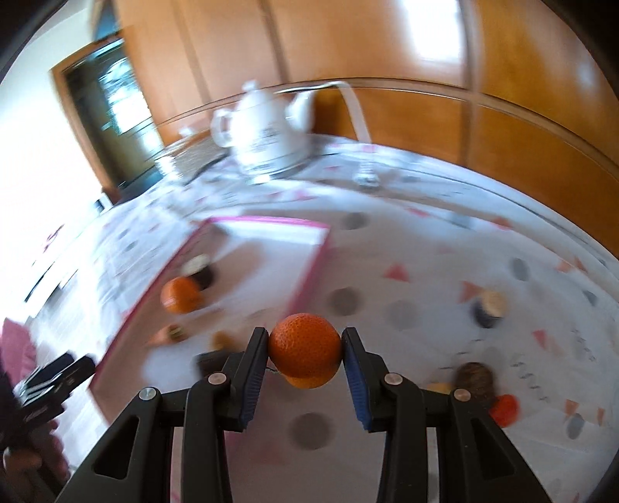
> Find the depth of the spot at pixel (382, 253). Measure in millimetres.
252
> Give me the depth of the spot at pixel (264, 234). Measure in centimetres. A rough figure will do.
30
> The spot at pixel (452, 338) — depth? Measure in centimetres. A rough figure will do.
18
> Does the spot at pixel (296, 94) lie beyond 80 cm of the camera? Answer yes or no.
No
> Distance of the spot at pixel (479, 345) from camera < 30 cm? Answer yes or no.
Yes
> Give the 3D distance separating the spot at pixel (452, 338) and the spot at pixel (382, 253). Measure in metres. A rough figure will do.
0.12
